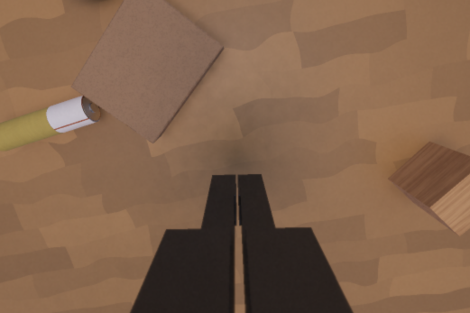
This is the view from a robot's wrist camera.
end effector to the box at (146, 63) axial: 14 millimetres.
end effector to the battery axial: 16 millimetres.
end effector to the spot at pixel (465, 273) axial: 42 millimetres.
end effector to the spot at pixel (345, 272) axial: 40 millimetres.
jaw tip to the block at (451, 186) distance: 120 millimetres.
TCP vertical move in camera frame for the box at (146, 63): Up.
